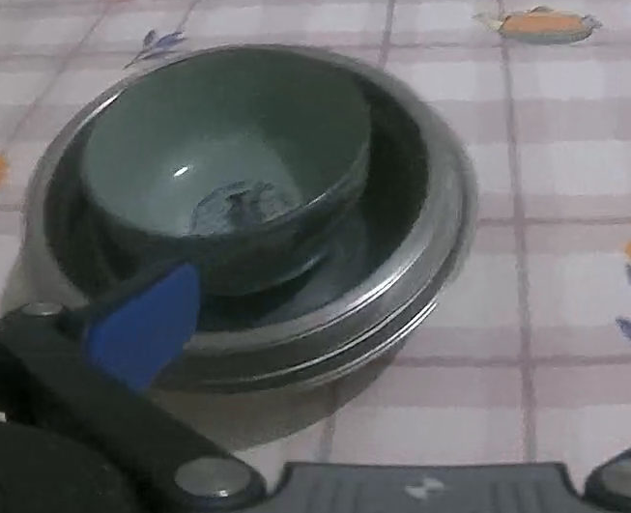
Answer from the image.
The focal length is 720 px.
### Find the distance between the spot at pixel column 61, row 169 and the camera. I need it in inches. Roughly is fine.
12

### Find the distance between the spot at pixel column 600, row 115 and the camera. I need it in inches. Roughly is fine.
14

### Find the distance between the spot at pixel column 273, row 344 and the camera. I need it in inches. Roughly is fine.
9

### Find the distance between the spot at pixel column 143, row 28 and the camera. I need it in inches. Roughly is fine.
19

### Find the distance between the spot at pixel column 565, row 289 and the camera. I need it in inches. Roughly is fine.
11

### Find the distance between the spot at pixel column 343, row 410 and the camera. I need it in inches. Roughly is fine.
11

